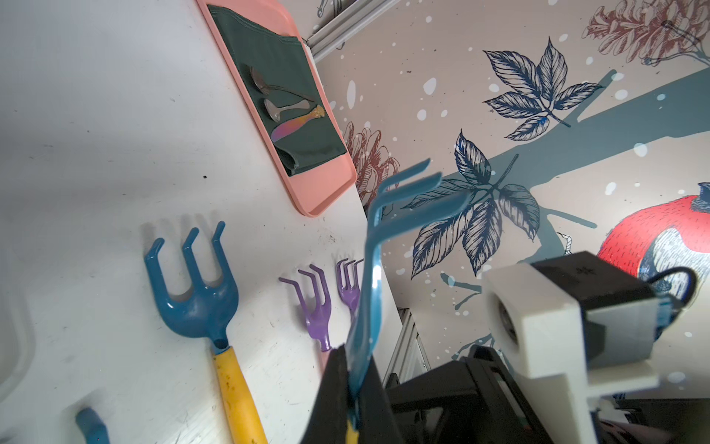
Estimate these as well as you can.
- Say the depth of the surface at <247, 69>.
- 376 millimeters
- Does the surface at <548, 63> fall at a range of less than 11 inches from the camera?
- no
